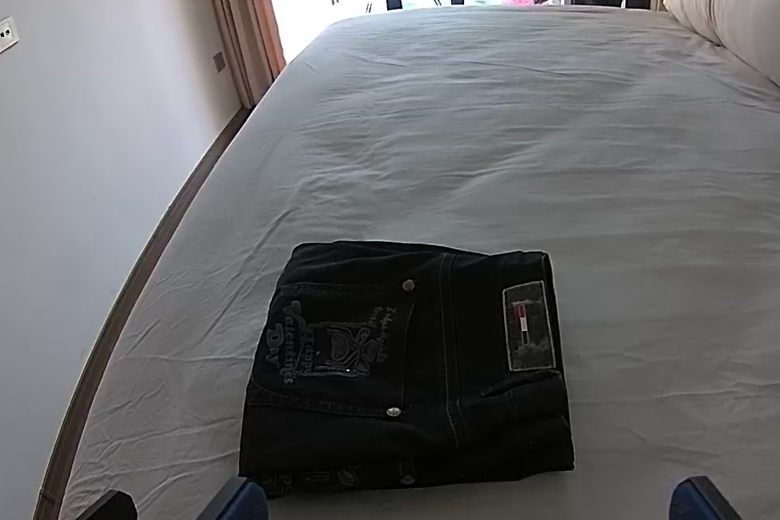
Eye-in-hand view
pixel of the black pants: column 409, row 374
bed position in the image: column 706, row 261
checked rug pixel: checked rug not visible
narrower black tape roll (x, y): not in this picture
